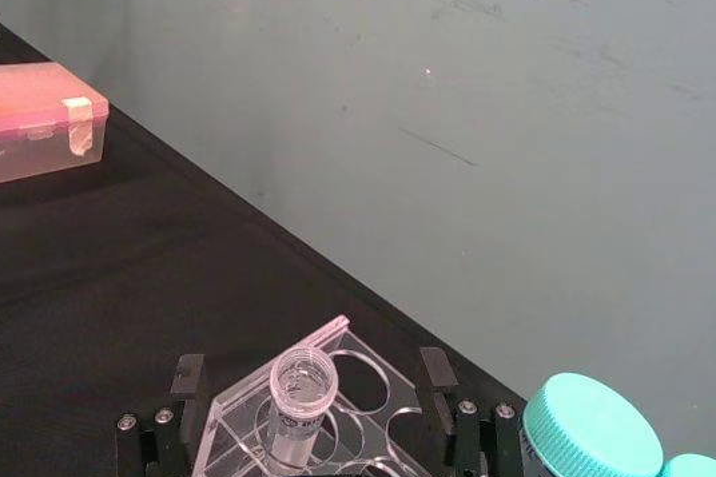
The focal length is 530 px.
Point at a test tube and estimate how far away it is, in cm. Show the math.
Pixel: (305, 377)
Edge pixels: (270, 409), (325, 412)
Size in pixels = √((325 − 270)² + (412 − 409)²) = 55 px
Physical size ≈ 1.5 cm
Distance = focal length × physical size ÷ size in pixels = 530 × 1.5 ÷ 55 = 14.5 cm
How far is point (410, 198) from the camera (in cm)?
74.0
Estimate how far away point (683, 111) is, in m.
0.512
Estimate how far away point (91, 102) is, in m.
0.395
